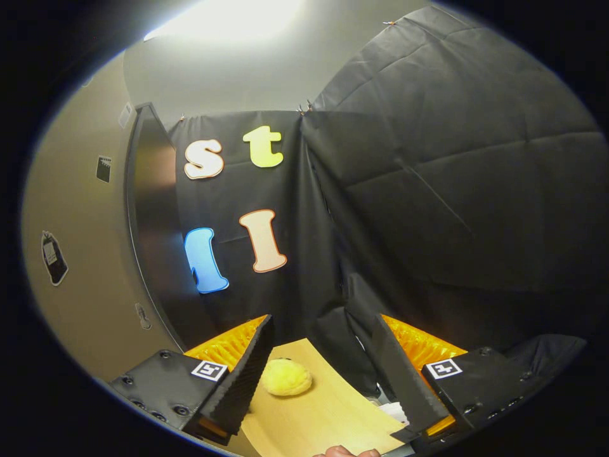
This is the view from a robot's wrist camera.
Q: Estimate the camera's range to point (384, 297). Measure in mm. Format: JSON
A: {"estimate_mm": 610}
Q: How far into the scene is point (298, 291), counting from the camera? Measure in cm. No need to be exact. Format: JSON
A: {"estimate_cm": 81}
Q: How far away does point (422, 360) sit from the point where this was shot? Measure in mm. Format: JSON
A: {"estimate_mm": 66}
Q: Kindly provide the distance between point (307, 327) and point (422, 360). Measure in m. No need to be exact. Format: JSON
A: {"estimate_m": 0.85}
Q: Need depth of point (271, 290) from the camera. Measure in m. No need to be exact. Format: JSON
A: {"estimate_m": 0.76}
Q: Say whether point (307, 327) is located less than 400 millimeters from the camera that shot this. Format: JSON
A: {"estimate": false}
